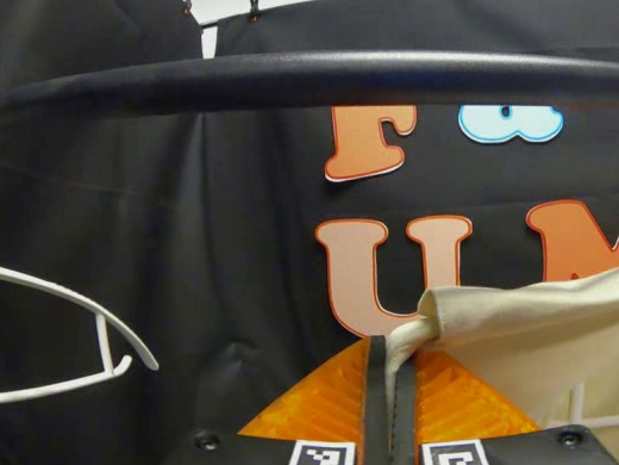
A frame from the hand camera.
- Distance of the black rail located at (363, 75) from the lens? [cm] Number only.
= 9.5
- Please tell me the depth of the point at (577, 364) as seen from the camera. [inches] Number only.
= 5.4
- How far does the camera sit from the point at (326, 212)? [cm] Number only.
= 80.6
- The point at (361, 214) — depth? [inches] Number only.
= 30.6
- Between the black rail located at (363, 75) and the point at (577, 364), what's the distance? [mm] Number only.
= 170
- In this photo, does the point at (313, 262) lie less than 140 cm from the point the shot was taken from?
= Yes.
